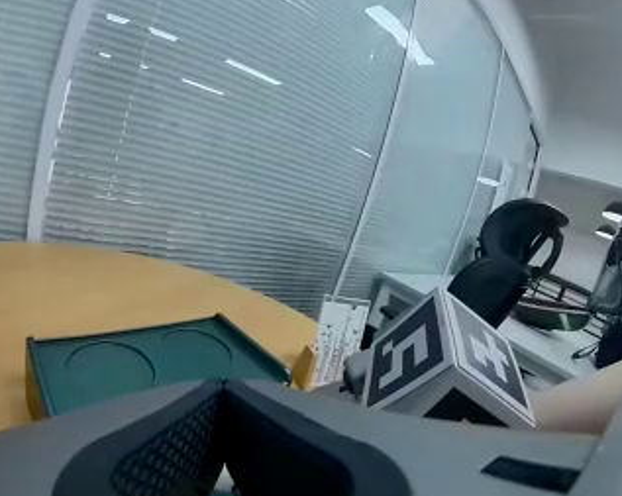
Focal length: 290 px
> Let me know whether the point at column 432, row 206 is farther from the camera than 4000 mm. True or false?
false
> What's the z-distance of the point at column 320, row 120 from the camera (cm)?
95.7 cm
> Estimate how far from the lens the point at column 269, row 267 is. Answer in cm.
102.9 cm
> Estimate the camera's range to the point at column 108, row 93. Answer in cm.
51.3 cm
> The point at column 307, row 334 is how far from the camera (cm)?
60.5 cm
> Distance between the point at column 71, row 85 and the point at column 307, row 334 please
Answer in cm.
75.0 cm
